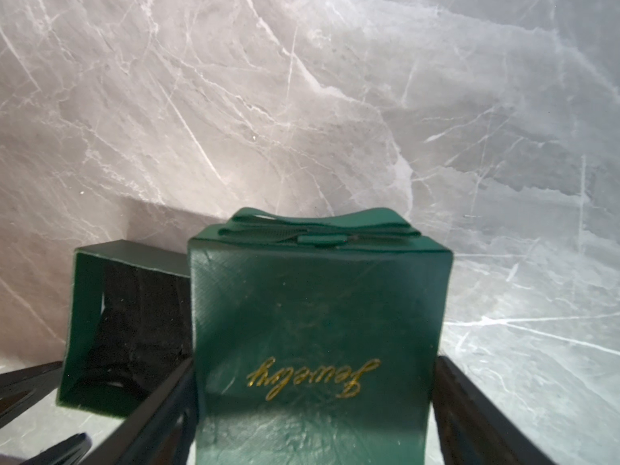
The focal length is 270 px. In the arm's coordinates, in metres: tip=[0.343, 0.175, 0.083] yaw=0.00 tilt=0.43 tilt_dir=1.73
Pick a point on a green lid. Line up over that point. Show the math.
Green lid: pixel (315, 307)
Where the gripper would land: (318, 372)
Error right in the picture ≈ 0.000 m
Error up in the picture ≈ 0.023 m
Picture right, in the arm's axes = (cos(yaw), sin(yaw)) = (cos(0.00), sin(0.00)) = (1.000, 0.000)
Picture up, in the arm's axes = (-sin(yaw), cos(yaw)) = (0.000, 1.000)
Move = error right × picture right + error up × picture up = 0.000 × (1.000, 0.000) + 0.023 × (0.000, 1.000) = (0.000, 0.023) m
Goal = tip + move = (0.343, 0.175) + (0.000, 0.023) = (0.343, 0.198) m
Distance to move = √(0.000² + 0.023²) = 0.023 m
Lined up to begin with (within 0.02 m)? 0.023 ≥ 0.02, so no
